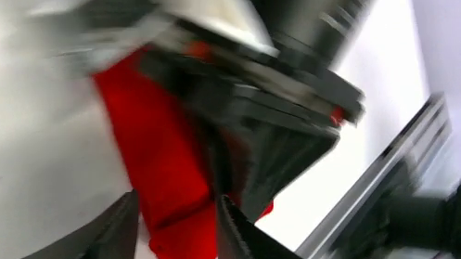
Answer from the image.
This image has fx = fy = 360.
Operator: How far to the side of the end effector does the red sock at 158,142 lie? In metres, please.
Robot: left by 0.013 metres
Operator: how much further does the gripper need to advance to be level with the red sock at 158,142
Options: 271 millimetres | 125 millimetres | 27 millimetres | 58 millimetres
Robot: 58 millimetres
